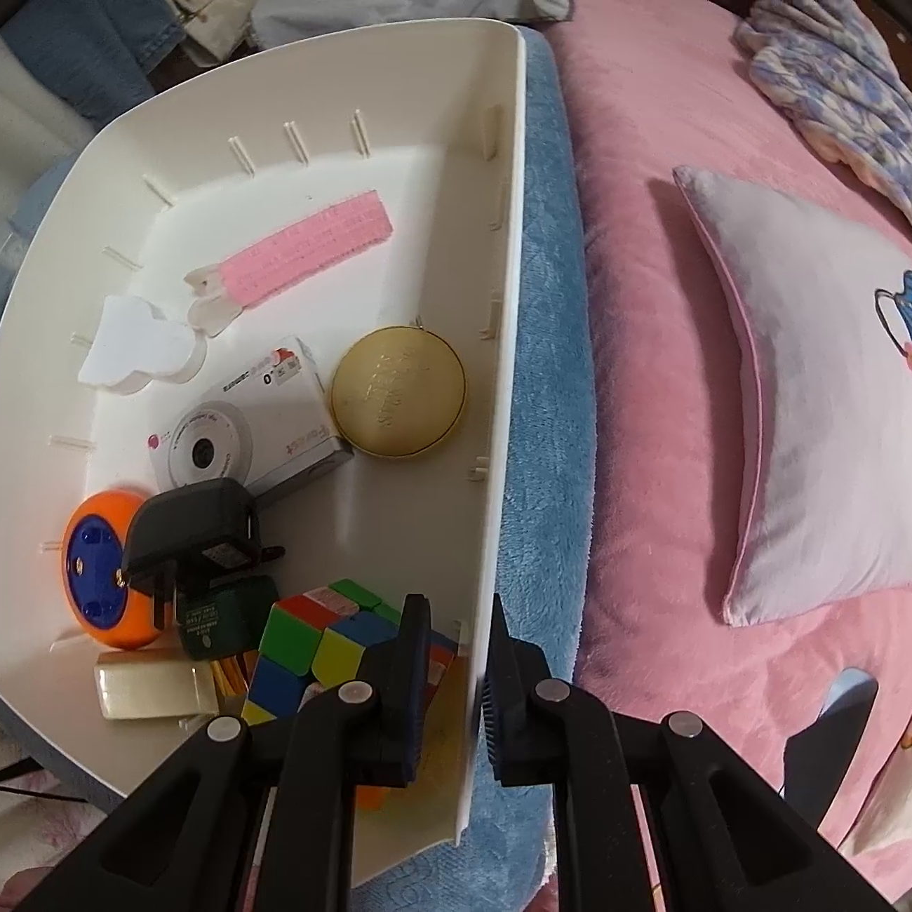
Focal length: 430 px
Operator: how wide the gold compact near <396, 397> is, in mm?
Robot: 53 millimetres
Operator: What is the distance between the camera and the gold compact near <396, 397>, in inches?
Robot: 6 inches
